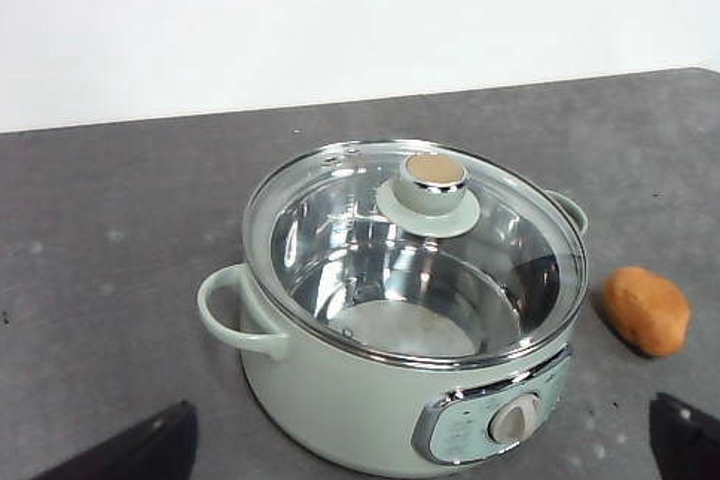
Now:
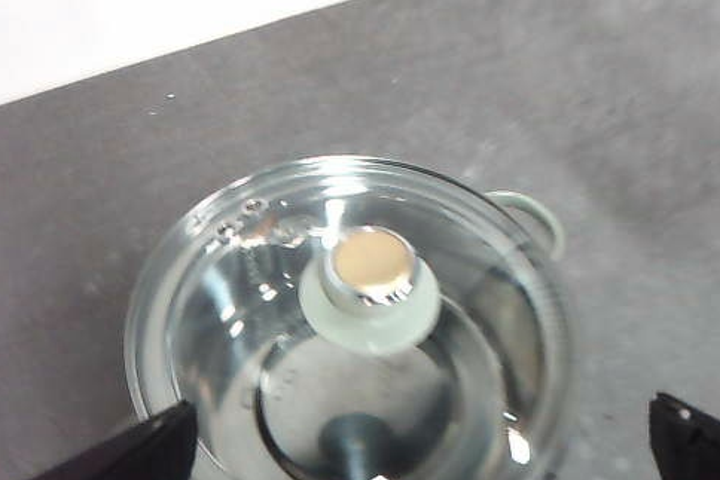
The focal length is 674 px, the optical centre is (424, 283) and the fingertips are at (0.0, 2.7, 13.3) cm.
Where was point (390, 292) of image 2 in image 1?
[443, 186]
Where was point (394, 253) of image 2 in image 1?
[451, 169]
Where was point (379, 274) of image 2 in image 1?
[437, 178]
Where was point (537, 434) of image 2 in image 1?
[543, 331]
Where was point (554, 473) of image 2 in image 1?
[553, 365]
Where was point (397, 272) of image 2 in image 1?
[451, 180]
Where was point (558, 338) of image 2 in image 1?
[572, 281]
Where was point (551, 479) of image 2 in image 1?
[547, 363]
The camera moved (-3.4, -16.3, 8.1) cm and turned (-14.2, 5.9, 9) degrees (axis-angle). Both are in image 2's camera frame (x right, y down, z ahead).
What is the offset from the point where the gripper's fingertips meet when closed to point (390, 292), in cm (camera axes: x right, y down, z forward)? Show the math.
In image 1: (443, 186)
Lens distortion: small
With the camera's turn undone = (443, 186) rotated by (14.2, -5.9, -9) degrees = (342, 9)
Shift in y = 9 − 292 = -283 px
Pixels from centre = 9 − 283 = -274 px
Depth = (focal length × move down − pixels from centre × move ahead) ÷ shift = (674 × (-16.3) − (-274) × 8.1) ÷ (-283) = (-10986.2 − (-2219.4)) ÷ (-283) = -8766.8 ÷ (-283) = 31.0 cm
Right of the camera = (x − centre x) × depth ÷ focal length = (390 − 424) × 31.0 ÷ 674 = -1.6 cm
Down from the camera = (y − centre y) × depth ÷ focal length = (292 − 283) × 31.0 ÷ 674 = 0.4 cm
From the fingertips = (right, down, depth) − fingertips = (-1.6, 0.4, 31.0) − (0.0, 2.7, 13.3) = (-1.6, -2.3, 17.7) cm
Would closing now pinch that exact spot? no
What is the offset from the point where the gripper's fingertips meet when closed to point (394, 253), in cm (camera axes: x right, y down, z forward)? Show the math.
In image 1: (451, 169)
Lens distortion: small
With the camera's turn undone = (451, 169) rotated by (14.2, -5.9, -9) degrees = (347, -12)
Shift in y = -12 − 253 = -265 px
Pixels from centre = -12 − 283 = -295 px
Depth = (focal length × move down − pixels from centre × move ahead) ÷ shift = (674 × (-16.3) − (-295) × 8.1) ÷ (-265) = (-10986.2 − (-2389.5)) ÷ (-265) = -8596.7 ÷ (-265) = 32.4 cm
Right of the camera = (x − centre x) × depth ÷ focal length = (394 − 424) × 32.4 ÷ 674 = -1.4 cm
Down from the camera = (y − centre y) × depth ÷ focal length = (253 − 283) × 32.4 ÷ 674 = -1.4 cm
From the fingertips = (right, down, depth) − fingertips = (-1.4, -1.4, 32.4) − (0.0, 2.7, 13.3) = (-1.4, -4.1, 19.1) cm
Would closing now pinch that exact spot? no
